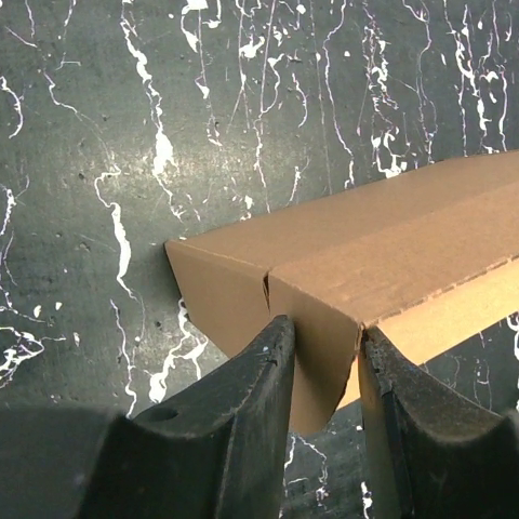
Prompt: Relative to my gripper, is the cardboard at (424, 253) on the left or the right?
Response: right

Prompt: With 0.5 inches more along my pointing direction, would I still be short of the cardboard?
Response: Yes.

